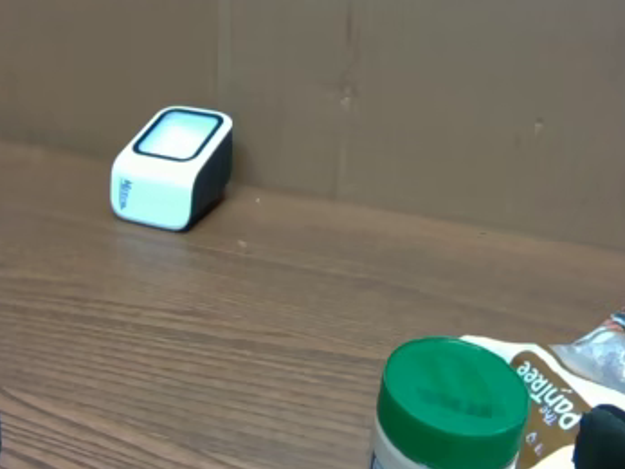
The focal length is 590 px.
Distance from the fingertips to the green ribbed cap at pixel (454, 394): 18.0 cm.
